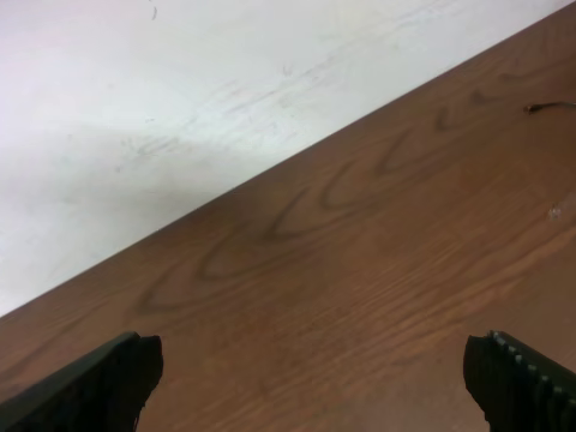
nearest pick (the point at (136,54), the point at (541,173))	the point at (136,54)
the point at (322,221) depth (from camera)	57.5 cm
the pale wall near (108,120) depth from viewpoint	43.2 cm
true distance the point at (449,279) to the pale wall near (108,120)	45.4 cm
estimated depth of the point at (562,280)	48.1 cm
